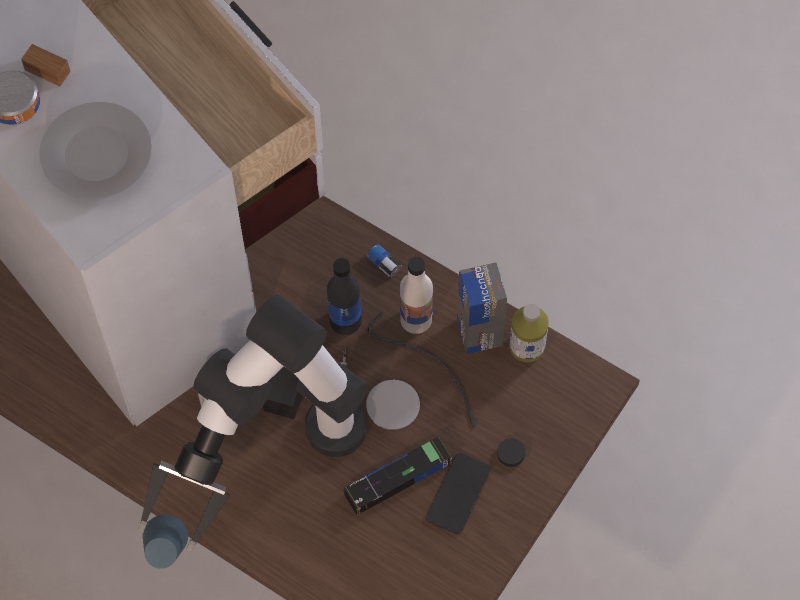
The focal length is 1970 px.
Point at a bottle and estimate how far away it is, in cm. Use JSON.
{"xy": [416, 298], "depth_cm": 355.6}
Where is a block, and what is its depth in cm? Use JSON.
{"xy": [45, 65], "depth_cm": 315.6}
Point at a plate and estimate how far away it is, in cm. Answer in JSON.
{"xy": [95, 150], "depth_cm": 312.2}
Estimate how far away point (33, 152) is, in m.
3.13
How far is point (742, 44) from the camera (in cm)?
488.9
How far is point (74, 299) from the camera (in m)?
3.27
